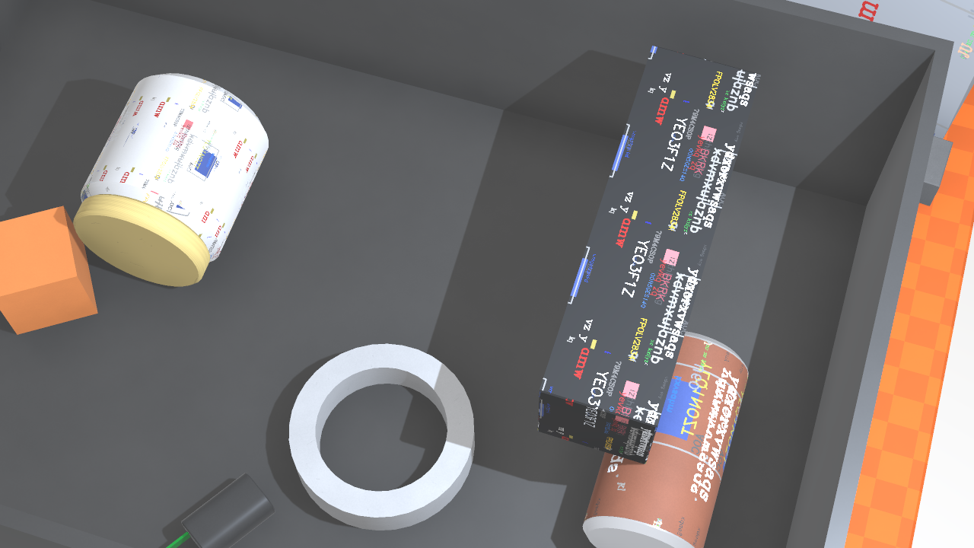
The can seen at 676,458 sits seventy-nine centimetres from the camera.
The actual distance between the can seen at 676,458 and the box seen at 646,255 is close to twelve centimetres.
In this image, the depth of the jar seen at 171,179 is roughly eighty-five centimetres.
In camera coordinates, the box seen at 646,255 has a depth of seventy-six centimetres.
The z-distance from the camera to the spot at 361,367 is eighty-six centimetres.
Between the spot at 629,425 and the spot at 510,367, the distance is sixteen centimetres.
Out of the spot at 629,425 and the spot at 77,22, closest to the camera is the spot at 629,425.
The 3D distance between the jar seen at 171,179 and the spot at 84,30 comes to twenty-one centimetres.
